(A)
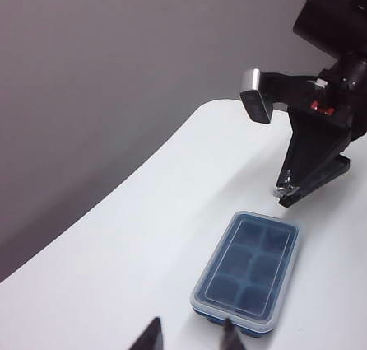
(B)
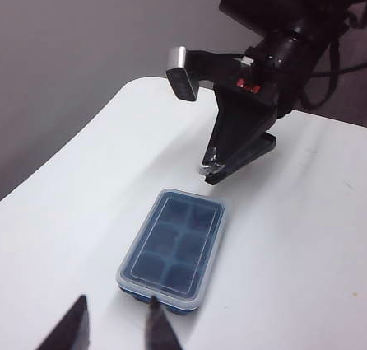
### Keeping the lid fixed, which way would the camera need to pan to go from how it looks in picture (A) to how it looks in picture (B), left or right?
right

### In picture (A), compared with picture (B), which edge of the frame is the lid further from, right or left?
left

